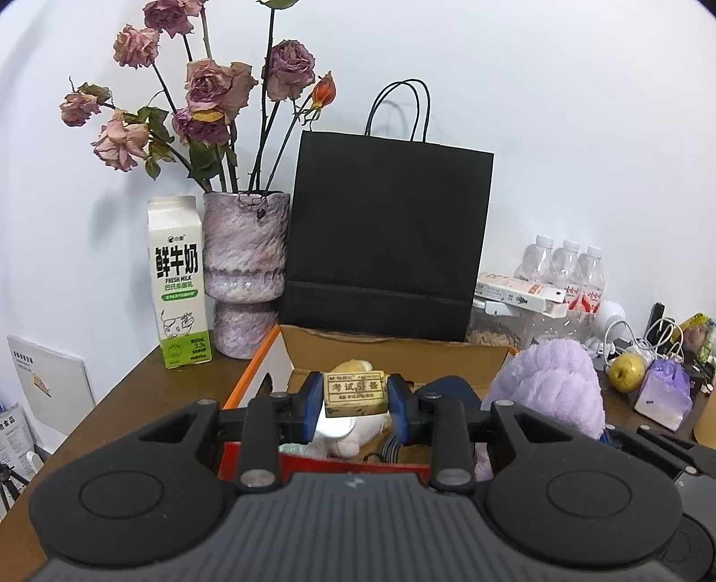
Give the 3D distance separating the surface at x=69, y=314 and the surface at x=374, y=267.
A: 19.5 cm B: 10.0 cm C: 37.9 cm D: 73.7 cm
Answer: D
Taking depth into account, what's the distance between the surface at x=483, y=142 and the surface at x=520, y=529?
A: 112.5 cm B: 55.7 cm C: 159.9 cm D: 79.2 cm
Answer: B
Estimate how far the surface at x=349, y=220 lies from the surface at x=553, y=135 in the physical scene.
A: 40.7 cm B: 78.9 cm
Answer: A
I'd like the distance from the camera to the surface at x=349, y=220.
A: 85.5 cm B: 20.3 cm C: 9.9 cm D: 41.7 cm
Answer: D
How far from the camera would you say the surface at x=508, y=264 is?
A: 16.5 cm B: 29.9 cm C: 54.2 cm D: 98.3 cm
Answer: C
